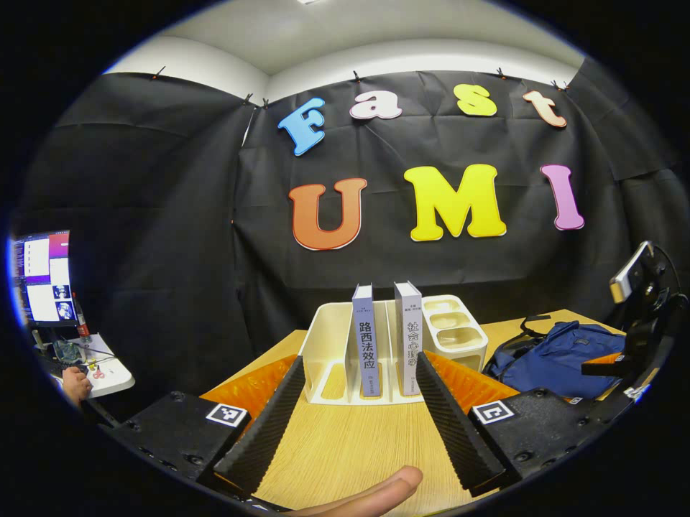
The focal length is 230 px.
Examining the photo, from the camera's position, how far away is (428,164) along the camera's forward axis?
0.73 metres

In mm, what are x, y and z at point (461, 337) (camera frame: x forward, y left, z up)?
(383, -229, -178)

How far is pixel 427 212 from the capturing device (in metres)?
0.74

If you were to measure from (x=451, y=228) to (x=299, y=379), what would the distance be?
0.74m

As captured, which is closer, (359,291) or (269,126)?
(359,291)

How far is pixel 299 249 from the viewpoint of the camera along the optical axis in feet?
2.80

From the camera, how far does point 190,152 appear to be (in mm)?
683

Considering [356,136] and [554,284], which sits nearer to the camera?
[554,284]

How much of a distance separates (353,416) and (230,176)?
1.06 metres

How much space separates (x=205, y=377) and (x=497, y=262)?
1.23m

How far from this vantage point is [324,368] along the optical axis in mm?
498

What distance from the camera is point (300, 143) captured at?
2.884 feet

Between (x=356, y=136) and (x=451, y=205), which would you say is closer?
(x=451, y=205)

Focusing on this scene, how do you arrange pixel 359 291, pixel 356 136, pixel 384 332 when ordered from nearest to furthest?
1. pixel 359 291
2. pixel 384 332
3. pixel 356 136

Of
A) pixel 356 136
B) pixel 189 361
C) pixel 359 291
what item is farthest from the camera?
pixel 356 136

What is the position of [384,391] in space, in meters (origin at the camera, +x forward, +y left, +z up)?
(0.389, -0.077, -0.312)

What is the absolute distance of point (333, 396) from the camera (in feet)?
1.28

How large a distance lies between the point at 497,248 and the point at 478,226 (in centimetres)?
11.2

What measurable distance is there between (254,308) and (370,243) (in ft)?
1.89

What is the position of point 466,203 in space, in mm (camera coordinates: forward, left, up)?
(691, -422, 221)

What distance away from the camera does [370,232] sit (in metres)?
0.80

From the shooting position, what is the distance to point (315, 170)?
0.86m

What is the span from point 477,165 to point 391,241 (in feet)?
1.54
